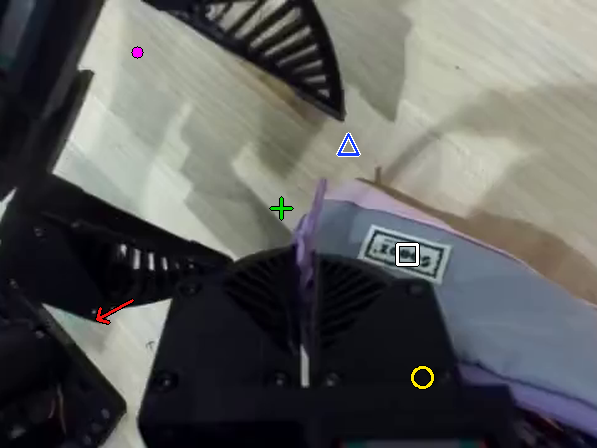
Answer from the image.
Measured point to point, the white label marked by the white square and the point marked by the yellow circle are 3.6 inches apart.
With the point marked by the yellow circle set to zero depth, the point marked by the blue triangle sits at 5.9 inches.
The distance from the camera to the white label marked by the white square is 8.2 inches.
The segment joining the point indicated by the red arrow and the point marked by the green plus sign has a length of 5.2 inches.
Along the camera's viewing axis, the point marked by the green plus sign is 11.7 inches out.
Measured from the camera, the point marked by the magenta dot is 12.7 inches away.
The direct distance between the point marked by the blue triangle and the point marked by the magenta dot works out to 6.7 inches.
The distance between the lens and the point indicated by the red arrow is 8.3 inches.
